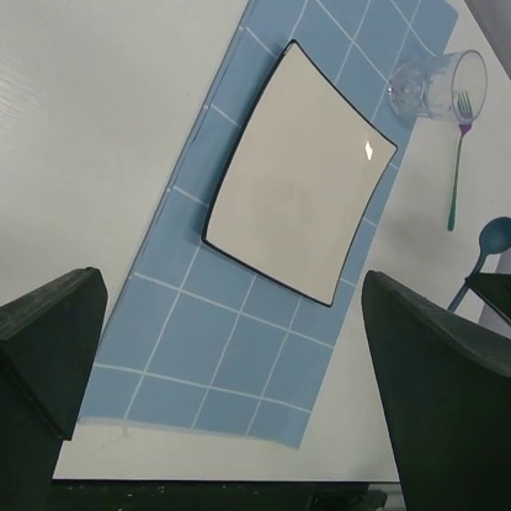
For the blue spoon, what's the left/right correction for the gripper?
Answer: It comes to 27.0 centimeters to the right.
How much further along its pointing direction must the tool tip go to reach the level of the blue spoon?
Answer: 23.2 centimeters or so.
